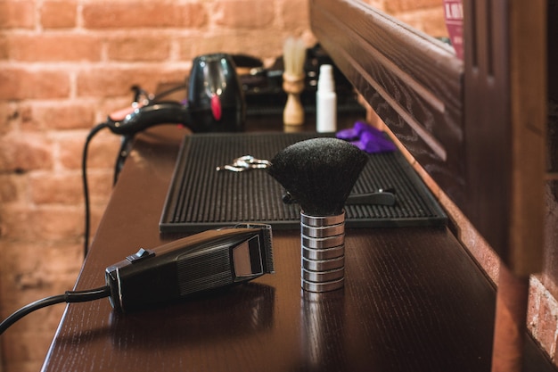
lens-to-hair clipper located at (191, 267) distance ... 1.16 meters
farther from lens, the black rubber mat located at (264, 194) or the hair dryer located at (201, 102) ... The hair dryer
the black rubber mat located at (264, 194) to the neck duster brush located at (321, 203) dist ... 0.29 meters
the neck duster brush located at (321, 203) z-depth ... 1.13 meters
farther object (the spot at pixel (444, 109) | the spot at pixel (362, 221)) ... The spot at pixel (362, 221)
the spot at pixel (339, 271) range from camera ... 1.17 meters
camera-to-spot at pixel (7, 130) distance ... 2.32 meters
